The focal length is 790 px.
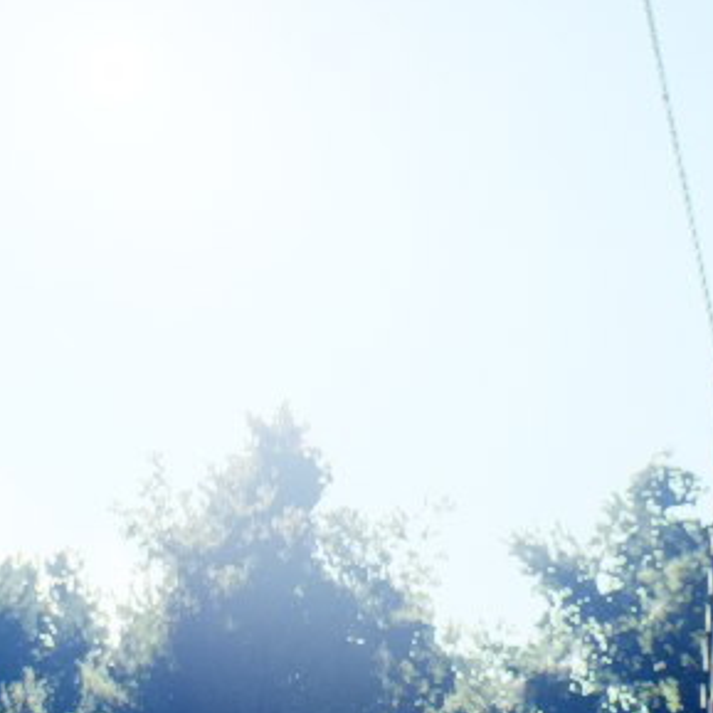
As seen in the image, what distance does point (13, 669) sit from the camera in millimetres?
63195

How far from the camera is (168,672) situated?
34.1 metres

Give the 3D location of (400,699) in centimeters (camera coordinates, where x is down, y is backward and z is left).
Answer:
(2066, -5688, -211)

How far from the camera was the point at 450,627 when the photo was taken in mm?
33056

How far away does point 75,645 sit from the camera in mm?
67449

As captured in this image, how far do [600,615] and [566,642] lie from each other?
2546 mm

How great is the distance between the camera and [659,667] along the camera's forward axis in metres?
46.1

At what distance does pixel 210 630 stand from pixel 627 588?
29674 millimetres

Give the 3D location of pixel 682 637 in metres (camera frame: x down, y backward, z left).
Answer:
(13.27, -46.43, -16.00)

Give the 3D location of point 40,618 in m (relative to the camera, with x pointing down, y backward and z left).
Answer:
(20.26, -67.82, 26.37)

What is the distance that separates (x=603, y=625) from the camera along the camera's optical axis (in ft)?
171

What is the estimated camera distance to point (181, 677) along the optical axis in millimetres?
32984

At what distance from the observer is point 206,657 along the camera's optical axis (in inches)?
1300

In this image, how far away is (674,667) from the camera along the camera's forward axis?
4436 centimetres
